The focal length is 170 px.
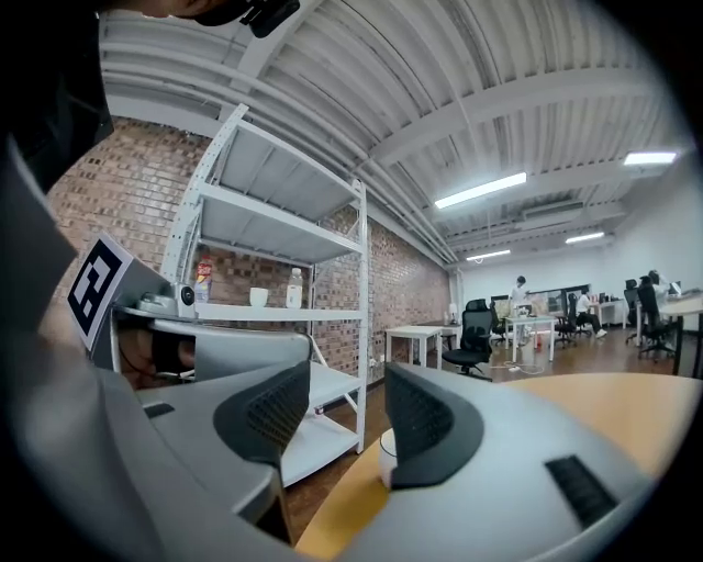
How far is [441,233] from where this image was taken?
145.48 inches

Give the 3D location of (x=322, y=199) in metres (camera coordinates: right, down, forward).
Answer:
(-0.218, -0.602, 1.143)

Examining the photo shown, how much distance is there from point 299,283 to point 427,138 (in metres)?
1.780

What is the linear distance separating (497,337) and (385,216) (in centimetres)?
432.7

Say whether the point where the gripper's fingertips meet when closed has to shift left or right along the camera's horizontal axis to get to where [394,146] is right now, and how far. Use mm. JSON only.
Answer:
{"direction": "right", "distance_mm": 456}

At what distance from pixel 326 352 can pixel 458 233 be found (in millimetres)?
4019

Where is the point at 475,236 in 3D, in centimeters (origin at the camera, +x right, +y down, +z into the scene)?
(292.6, -104.8, 334.5)

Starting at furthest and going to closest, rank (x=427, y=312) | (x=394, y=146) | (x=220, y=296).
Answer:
(x=427, y=312)
(x=394, y=146)
(x=220, y=296)

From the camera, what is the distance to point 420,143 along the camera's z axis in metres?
1.301

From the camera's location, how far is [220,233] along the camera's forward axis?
2.587ft

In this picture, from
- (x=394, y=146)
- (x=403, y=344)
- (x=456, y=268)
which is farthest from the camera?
(x=456, y=268)

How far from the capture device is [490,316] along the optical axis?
1.691m

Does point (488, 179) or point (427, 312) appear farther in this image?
point (427, 312)

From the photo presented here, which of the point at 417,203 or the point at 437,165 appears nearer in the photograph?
the point at 437,165

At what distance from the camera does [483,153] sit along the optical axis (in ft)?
4.781

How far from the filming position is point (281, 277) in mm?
1266

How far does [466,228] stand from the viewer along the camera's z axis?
3359 mm

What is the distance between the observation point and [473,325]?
186.7 cm

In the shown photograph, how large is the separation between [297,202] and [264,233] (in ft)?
1.651

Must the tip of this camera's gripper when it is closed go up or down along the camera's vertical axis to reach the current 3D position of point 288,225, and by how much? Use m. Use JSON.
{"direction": "up", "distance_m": 0.294}

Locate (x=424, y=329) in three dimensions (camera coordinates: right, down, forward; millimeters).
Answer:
(977, 664, 2077)

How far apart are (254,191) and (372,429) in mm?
2102

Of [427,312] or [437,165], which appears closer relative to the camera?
[437,165]

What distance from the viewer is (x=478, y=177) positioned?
1.871 meters

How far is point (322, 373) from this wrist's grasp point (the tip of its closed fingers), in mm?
1055

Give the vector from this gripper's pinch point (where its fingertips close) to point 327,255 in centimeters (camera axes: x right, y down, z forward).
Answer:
(-16.0, -23.0, 103.1)

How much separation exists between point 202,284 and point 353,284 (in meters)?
1.446
